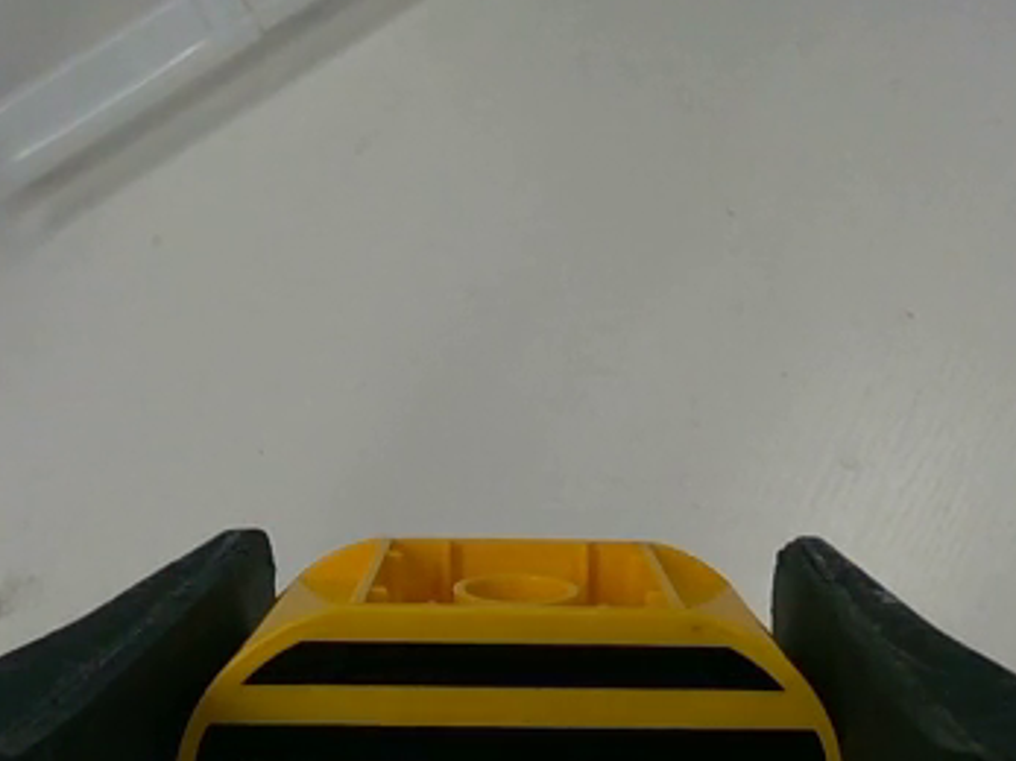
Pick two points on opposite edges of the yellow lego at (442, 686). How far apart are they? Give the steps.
Actual span ≈ 5.5 cm
Edge pixels: (212, 686), (809, 686)
Apparent span = 809 − 212 = 597 px
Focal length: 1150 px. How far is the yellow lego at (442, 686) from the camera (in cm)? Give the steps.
Distance from the camera = focal length × actual span / apparent span = 1150 × 5.5 / 597 = 10.6 cm
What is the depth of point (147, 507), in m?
0.377
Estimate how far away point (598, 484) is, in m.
0.350
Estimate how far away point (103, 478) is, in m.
0.385
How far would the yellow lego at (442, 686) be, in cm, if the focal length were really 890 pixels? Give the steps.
Distance from the camera = focal length × actual span / apparent span = 890 × 5.5 / 597 = 8.2 cm
